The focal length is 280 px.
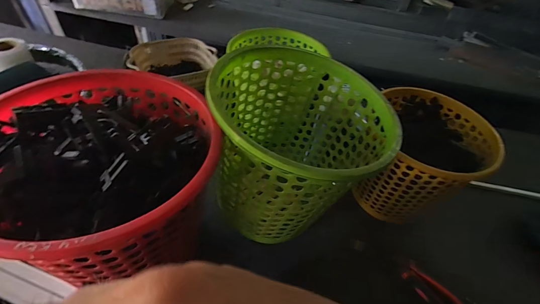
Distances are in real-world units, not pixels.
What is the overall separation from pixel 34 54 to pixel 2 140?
1.970 feet

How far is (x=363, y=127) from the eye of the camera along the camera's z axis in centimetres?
43.1

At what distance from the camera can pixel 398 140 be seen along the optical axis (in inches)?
13.26

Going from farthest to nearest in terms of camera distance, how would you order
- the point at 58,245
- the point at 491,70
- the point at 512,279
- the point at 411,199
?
the point at 491,70 > the point at 512,279 > the point at 411,199 > the point at 58,245

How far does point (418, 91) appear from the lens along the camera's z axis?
0.521 metres

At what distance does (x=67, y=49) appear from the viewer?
0.920 meters

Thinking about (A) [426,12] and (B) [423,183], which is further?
(A) [426,12]

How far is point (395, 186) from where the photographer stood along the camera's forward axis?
1.478 ft

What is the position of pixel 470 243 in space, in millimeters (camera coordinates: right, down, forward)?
(524, 239, 736)

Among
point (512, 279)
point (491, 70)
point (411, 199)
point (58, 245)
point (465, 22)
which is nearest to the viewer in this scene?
point (58, 245)

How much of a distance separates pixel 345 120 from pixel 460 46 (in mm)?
1507

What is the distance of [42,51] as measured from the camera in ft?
2.304

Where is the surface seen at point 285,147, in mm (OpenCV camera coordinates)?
(32, -10, 568)

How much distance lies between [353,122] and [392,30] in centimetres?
145.5

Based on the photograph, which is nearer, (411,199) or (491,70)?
(411,199)

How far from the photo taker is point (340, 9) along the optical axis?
1695 millimetres

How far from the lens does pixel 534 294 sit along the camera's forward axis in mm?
515

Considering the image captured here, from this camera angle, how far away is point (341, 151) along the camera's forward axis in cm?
47.8

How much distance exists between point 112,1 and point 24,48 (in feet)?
2.475

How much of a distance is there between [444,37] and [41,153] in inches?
74.90

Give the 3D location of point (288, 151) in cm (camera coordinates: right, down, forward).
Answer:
(3.8, -0.1, 57.0)

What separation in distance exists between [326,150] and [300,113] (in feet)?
0.269

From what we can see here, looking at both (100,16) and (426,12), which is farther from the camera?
(426,12)
